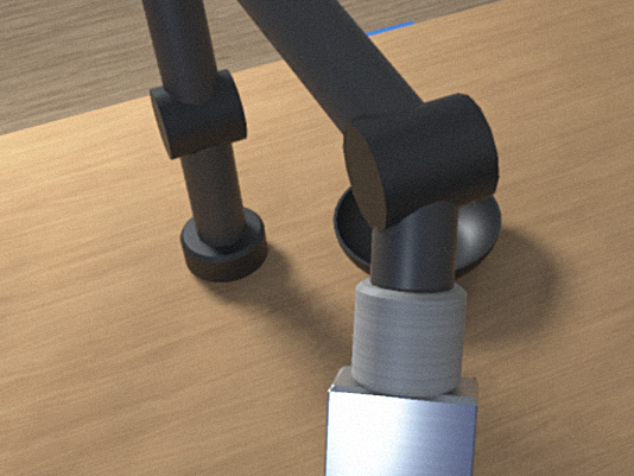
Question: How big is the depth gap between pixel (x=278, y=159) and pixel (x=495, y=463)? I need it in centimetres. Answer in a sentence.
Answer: Along the optical axis, pixel (x=278, y=159) is offset behind pixel (x=495, y=463) by 30.0 centimeters.

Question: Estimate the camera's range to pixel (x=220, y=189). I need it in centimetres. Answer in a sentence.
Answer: The z-distance from the camera to pixel (x=220, y=189) is 81.9 centimeters.

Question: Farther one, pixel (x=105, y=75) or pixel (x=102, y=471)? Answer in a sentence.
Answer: Of pixel (x=105, y=75) and pixel (x=102, y=471), the one sitting further away is pixel (x=105, y=75).

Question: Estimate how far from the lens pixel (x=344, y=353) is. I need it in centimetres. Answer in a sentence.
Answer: The photo places pixel (x=344, y=353) at a depth of 80.3 centimeters.

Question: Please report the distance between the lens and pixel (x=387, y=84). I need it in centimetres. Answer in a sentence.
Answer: The distance between the lens and pixel (x=387, y=84) is 51.1 centimeters.

